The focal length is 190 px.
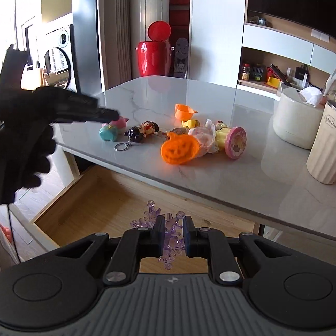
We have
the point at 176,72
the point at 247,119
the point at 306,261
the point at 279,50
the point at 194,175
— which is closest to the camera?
the point at 306,261

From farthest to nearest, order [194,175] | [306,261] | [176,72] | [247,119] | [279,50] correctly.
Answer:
[176,72] → [279,50] → [247,119] → [194,175] → [306,261]

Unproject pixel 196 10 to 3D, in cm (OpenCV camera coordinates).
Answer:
(20.1, -116.5, 105.7)

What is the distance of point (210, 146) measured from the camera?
28.8 cm

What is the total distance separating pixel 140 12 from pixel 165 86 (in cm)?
105.0

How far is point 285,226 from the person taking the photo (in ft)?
0.630

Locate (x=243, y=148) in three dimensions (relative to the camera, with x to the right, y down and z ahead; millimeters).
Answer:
(125, -32, 300)

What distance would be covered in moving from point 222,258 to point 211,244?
0.041 feet

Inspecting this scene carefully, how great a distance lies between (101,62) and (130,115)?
1130 millimetres

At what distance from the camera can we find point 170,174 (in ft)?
0.866

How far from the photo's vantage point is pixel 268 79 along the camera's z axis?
122.8 cm

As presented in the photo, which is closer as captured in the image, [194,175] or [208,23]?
[194,175]

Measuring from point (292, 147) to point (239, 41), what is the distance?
116.8 centimetres

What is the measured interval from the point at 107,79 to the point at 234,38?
3.275 ft

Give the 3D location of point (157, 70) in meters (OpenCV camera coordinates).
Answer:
(-0.076, -0.671, 1.205)

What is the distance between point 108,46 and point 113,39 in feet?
0.265

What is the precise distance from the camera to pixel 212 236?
0.086 m

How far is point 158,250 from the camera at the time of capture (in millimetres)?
86

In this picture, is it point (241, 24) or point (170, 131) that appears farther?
point (241, 24)

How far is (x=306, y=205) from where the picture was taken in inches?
8.28

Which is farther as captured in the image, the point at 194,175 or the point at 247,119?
the point at 247,119

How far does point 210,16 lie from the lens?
1.043 m

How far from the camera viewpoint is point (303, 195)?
226mm
